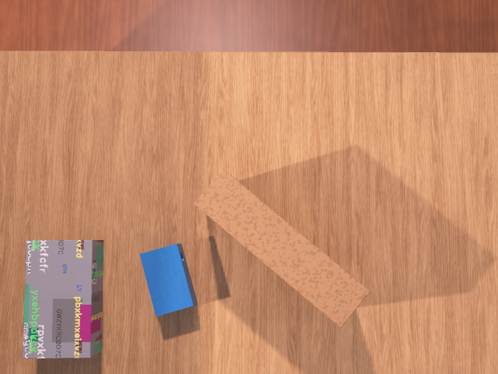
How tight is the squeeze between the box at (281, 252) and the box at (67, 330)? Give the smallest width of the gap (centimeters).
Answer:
17
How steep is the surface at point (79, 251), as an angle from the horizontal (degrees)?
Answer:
0
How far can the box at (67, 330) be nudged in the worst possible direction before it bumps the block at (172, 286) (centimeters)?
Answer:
7
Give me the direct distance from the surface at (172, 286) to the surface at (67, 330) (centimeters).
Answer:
17
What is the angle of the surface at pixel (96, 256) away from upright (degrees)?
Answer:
0
